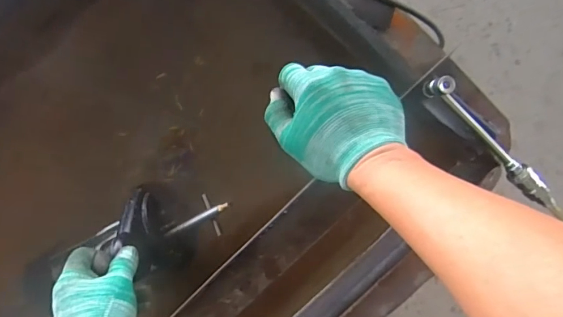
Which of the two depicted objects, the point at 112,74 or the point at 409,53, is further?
the point at 112,74

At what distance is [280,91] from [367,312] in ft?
0.801

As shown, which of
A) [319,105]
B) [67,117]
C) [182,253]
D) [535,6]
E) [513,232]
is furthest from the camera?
[535,6]

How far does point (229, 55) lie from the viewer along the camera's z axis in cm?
62.1

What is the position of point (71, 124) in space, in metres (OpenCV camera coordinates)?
(-0.321, -0.053, 0.594)

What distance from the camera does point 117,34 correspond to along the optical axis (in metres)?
0.598

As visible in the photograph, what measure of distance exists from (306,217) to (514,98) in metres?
1.067

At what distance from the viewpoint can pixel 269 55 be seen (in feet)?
2.089

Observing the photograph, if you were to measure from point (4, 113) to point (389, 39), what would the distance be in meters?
0.552

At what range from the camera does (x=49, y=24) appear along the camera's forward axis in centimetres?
57.1

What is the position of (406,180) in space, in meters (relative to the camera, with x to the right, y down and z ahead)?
(0.090, 0.015, 0.299)

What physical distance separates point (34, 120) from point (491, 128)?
0.606m

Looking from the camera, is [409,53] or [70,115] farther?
[70,115]

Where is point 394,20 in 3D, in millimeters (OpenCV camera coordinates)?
(118, -146, 423)

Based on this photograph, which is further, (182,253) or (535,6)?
(535,6)

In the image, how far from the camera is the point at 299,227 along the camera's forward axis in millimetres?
434

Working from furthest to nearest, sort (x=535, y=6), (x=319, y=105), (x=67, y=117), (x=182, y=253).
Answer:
(x=535, y=6) → (x=67, y=117) → (x=182, y=253) → (x=319, y=105)

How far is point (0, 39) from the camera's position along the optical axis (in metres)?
0.539

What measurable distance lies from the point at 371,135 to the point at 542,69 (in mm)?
1120

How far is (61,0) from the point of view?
55.2 centimetres

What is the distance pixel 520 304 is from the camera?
21.5 centimetres

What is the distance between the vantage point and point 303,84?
35.5 cm

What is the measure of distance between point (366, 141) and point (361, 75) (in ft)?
0.213
